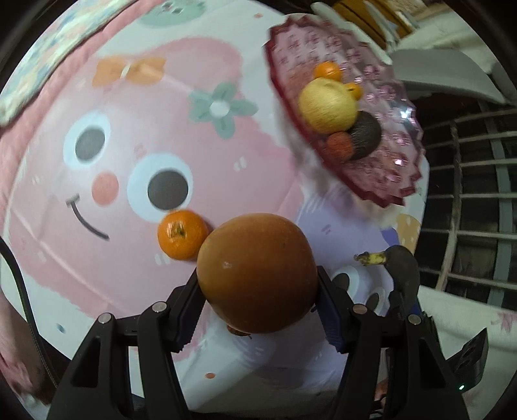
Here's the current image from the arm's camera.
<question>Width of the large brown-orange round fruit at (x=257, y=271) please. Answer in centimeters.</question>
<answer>5.7 cm</answer>
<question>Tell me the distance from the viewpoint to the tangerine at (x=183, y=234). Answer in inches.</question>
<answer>5.8 in</answer>
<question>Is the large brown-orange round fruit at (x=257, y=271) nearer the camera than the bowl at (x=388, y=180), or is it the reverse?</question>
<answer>the large brown-orange round fruit</answer>
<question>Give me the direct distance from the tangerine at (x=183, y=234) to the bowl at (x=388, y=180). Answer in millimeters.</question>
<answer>244 mm</answer>
